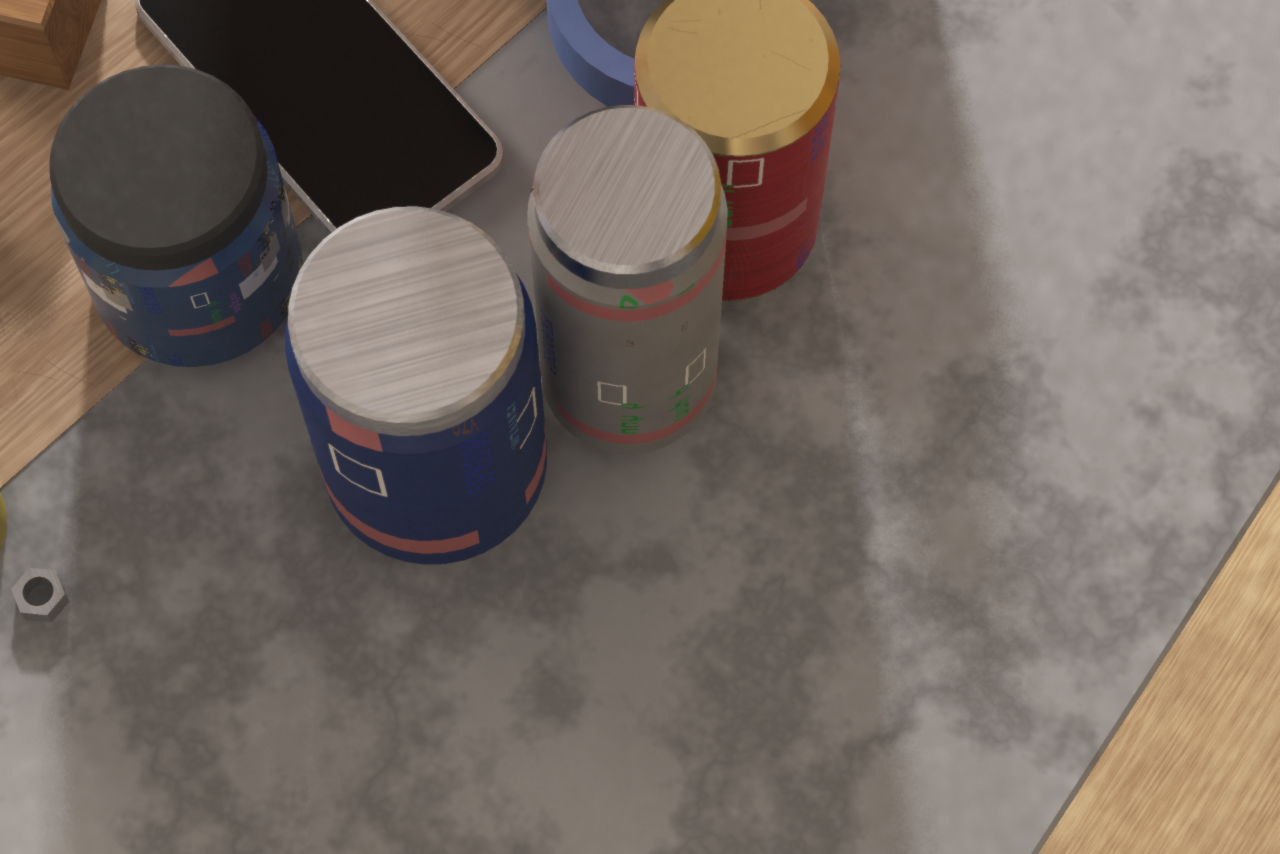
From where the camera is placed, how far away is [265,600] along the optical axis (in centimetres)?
93.3

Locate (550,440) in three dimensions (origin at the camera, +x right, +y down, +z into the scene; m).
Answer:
(-0.031, 0.005, 0.954)

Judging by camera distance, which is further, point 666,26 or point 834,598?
point 834,598

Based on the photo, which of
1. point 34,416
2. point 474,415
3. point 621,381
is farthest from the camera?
point 34,416

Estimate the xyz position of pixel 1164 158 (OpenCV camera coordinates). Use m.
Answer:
(0.191, -0.098, 0.994)

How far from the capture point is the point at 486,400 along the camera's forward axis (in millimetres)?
825

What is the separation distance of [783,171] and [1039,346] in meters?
0.139

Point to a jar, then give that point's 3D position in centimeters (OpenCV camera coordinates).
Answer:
(628, 276), at (-0.3, -4.5, 81.3)

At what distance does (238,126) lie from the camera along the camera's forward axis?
0.893 m

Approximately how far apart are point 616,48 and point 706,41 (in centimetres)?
14.2

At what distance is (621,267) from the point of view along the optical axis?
31.92 inches

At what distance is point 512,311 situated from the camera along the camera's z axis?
2.711 ft

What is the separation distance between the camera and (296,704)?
3.018 feet

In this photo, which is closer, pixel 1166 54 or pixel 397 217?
pixel 397 217

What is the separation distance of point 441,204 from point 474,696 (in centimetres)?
18.1

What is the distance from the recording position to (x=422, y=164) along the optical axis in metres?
0.983

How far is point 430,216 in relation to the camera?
0.838 meters

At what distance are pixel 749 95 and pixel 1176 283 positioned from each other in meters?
0.199
